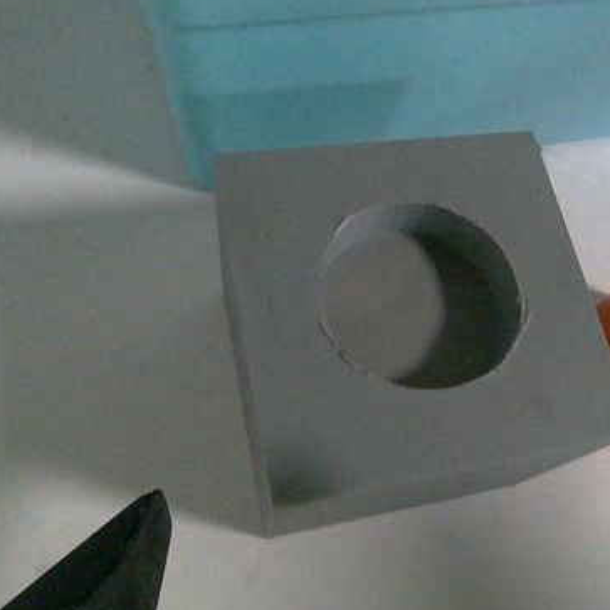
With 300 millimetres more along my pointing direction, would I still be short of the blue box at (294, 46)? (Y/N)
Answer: N.
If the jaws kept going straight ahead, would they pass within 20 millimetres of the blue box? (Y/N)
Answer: N.
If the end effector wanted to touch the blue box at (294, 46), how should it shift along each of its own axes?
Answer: 29 millimetres left, 52 millimetres up and 125 millimetres forward.
